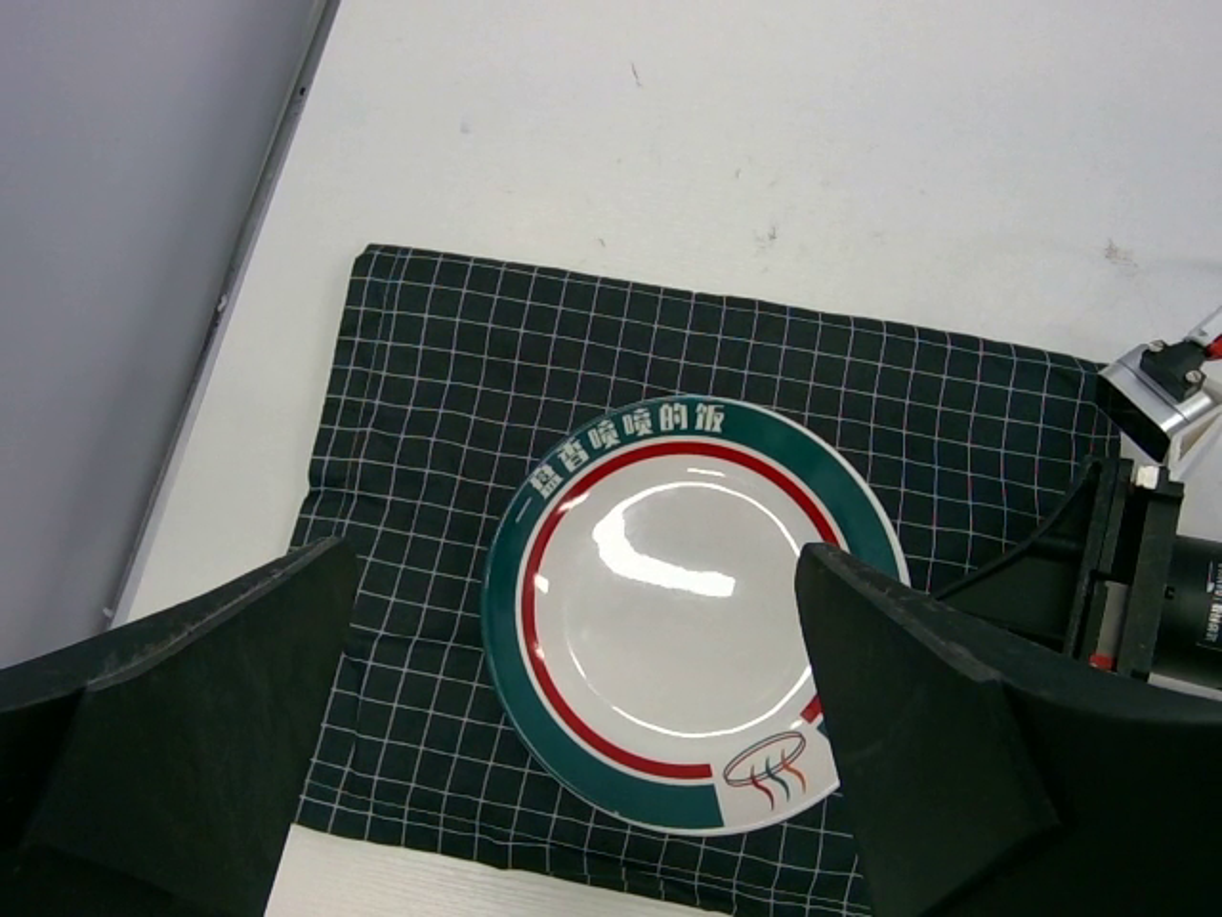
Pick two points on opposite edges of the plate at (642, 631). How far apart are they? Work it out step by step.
True size ~ 19.5 cm
Edges: (614, 812), (752, 407)
Size in pixels = sqrt((752 - 614)**2 + (812 - 407)**2) = 428 px
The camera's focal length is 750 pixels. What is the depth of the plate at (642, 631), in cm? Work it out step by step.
Distance from the camera = focal length * true size / size in pixels = 750 * 19.5 / 428 = 34.2 cm
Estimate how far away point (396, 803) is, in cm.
33.9
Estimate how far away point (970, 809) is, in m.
0.079
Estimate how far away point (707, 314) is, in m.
0.389
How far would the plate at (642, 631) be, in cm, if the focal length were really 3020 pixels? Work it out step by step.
Distance from the camera = focal length * true size / size in pixels = 3020 * 19.5 / 428 = 137.6 cm
